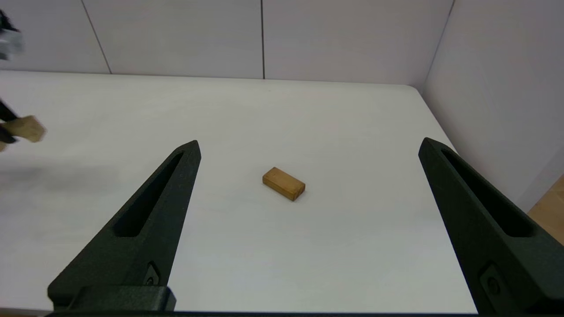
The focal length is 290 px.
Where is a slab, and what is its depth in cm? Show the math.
Position in the image: (283, 183)
Edge pixels: (266, 172), (301, 194)
Apparent span = √((301 − 266)² + (194 − 172)²) = 41 px
True span ≈ 6.4 cm
Distance = focal length × true span ÷ apparent span = 290 × 6.4 ÷ 41 = 45.3 cm
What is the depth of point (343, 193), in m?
0.43
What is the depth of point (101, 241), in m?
0.07
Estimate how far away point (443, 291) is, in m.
0.32
